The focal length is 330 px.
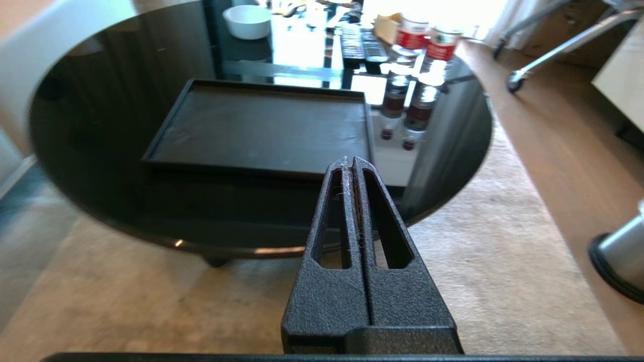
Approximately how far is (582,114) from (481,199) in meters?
0.861

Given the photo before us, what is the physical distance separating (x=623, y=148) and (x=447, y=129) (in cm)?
125.5

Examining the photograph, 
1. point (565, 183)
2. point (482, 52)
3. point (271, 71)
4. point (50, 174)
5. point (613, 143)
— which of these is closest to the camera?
point (50, 174)

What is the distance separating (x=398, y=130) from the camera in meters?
0.620

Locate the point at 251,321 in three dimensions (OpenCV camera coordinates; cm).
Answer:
(-17.2, 32.9, 81.0)

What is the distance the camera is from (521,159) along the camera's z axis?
1.286 metres

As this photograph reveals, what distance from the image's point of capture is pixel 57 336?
0.742 metres

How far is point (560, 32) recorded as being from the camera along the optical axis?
5.939 feet

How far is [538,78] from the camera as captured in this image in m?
1.744

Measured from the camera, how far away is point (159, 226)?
43.5 centimetres

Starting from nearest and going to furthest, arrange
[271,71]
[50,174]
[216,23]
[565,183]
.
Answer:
[50,174] < [271,71] < [216,23] < [565,183]

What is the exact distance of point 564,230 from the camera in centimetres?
106.0

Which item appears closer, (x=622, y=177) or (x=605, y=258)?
(x=605, y=258)

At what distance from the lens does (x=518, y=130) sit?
1414 mm

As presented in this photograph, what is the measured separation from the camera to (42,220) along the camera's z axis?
37.74 inches

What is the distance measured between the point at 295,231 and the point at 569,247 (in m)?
1.001

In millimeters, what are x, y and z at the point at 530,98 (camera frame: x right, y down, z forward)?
(1032, -442, 1600)

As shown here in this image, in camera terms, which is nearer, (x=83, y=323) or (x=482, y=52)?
(x=83, y=323)

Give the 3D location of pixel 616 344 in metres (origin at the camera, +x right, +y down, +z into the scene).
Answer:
(0.740, 0.392, 0.817)

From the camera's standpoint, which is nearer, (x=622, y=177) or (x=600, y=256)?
(x=600, y=256)

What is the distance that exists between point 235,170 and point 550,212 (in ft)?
3.607

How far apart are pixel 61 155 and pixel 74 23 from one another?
31.10 inches

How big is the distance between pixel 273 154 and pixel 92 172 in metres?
0.271
